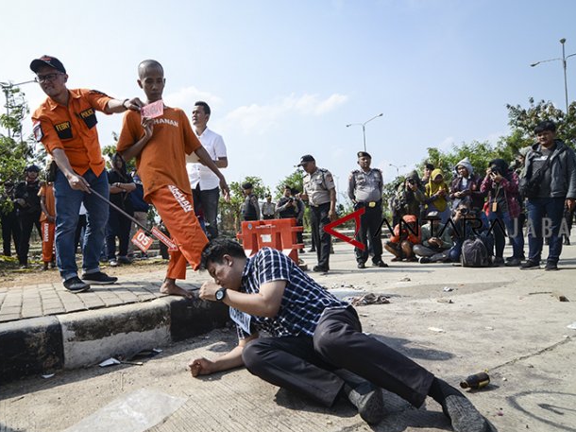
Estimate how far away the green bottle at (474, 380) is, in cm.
190.9
